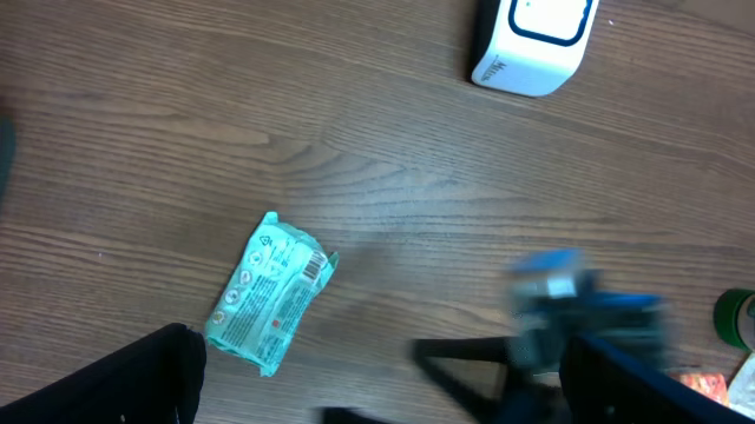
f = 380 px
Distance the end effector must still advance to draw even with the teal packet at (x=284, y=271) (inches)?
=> around 8.1in
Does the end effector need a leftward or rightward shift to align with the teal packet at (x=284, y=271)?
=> left
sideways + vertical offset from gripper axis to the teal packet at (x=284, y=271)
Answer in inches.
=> left by 3.2in; down by 4.7in
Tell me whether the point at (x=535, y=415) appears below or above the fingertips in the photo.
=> below
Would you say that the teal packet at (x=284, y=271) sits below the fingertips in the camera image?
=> no
